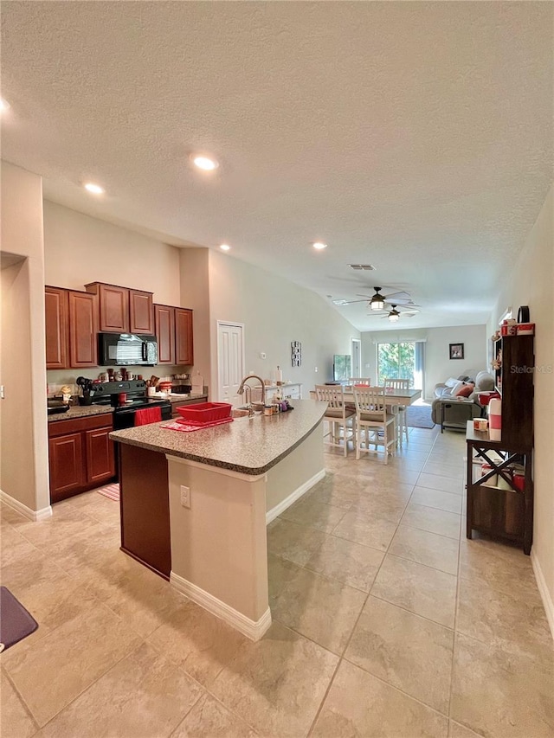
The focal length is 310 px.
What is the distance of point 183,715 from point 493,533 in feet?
7.55

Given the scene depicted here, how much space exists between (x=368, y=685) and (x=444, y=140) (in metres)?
2.82

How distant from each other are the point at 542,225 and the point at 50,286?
14.6ft

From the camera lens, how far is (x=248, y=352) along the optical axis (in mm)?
5570

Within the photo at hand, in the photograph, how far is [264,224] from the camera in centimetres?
346

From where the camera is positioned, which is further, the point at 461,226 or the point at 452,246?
the point at 452,246

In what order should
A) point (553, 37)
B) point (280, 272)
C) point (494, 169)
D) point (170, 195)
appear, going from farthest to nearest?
1. point (280, 272)
2. point (170, 195)
3. point (494, 169)
4. point (553, 37)

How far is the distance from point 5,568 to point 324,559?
220cm

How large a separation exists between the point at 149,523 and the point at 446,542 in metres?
2.20

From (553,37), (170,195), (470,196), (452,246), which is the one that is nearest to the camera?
(553,37)

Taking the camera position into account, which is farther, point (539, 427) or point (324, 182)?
point (324, 182)

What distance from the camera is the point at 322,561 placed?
2.18 metres

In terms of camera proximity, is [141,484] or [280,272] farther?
[280,272]

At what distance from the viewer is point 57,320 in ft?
11.1

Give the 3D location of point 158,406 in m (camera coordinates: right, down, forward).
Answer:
(-1.55, 0.49, 4.07)

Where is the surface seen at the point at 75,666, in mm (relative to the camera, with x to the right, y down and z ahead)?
(-939, 1389, 1450)

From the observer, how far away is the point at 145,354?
4242 mm

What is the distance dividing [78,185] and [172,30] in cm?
212

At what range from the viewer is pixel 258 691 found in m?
1.32

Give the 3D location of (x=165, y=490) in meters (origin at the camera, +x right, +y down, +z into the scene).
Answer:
(-0.70, 0.76, 1.95)

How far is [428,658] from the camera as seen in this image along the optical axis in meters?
1.46

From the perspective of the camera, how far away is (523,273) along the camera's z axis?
9.79ft

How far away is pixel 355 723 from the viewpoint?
3.94ft
